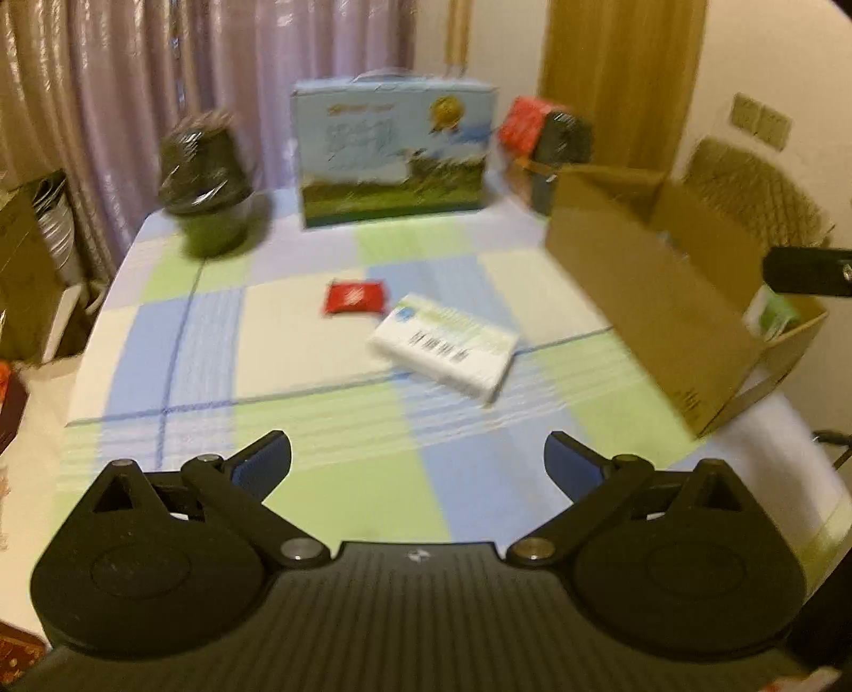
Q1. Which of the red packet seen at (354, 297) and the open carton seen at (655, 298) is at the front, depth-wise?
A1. open carton

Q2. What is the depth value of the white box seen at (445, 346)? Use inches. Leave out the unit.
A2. 14.3

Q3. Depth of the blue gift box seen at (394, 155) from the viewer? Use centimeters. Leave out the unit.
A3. 49.4

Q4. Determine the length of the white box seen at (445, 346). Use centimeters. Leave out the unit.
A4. 12.7

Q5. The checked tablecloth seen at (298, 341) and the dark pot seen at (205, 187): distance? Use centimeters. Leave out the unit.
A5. 22.2

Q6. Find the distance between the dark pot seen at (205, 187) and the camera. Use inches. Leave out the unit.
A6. 15.4

